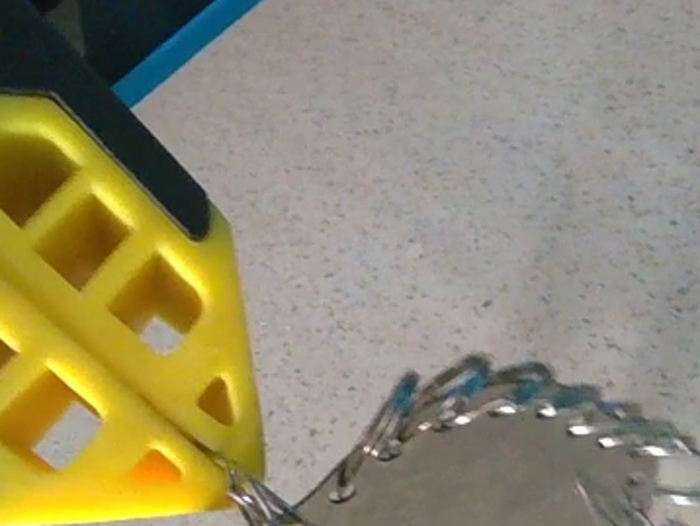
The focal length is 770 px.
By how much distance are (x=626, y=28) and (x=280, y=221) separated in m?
0.233

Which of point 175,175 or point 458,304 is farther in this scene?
point 458,304

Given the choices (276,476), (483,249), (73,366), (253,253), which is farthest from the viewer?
(253,253)

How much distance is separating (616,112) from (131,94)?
0.442m

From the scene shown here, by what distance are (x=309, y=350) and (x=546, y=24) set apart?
25.9 centimetres

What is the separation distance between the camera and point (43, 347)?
0.283ft

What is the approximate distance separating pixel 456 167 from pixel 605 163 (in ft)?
0.266

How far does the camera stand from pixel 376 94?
0.520m

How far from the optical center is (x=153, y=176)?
9.5cm

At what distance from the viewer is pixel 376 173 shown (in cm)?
47.0

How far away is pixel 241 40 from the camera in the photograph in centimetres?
64.1

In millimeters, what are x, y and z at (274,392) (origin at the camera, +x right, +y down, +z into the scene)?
(-39, 67, 396)

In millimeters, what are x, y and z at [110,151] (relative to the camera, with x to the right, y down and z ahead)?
(-29, -14, 92)

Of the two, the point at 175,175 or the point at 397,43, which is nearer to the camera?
the point at 175,175

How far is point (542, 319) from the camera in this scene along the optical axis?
361 millimetres

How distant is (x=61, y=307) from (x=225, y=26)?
2.261 ft

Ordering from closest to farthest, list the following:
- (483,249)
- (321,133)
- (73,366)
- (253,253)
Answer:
(73,366)
(483,249)
(253,253)
(321,133)

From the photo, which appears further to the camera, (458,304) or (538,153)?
(538,153)

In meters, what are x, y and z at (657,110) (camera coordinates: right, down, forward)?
(0.160, -0.079, 0.415)

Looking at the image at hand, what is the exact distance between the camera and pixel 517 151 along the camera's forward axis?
0.436 metres

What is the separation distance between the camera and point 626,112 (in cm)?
42.2

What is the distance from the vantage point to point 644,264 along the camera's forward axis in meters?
0.360

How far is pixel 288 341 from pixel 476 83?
204 mm
